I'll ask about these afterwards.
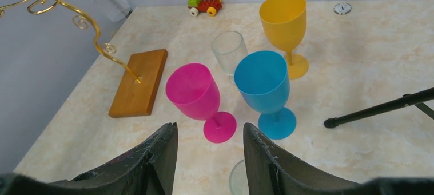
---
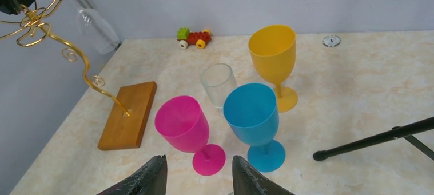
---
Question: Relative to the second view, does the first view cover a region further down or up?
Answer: Down.

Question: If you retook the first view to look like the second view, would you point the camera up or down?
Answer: Up.

